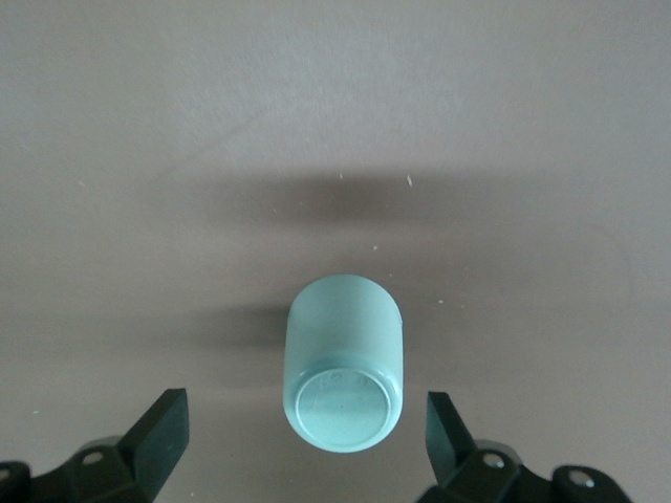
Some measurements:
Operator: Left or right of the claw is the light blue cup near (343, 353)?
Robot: Easy: right.
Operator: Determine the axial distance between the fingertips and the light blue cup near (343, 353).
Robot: About 1.0 inches.
